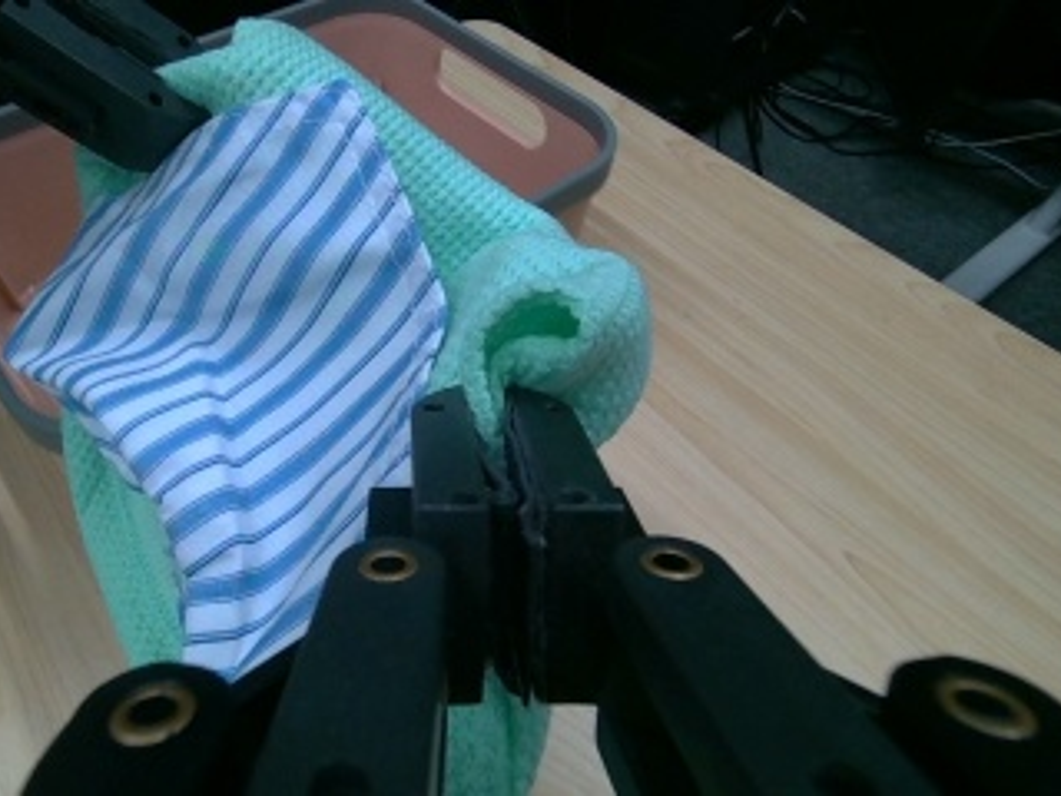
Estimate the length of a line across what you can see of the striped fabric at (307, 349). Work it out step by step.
True size ≈ 6.9 cm
Opposite edges: (116, 462), (433, 275)
Size in pixels = √((433 - 116)² + (462 - 275)²) = 368 px
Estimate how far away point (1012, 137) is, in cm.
154.9
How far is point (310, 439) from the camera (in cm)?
13.9
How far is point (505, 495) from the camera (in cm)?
8.8
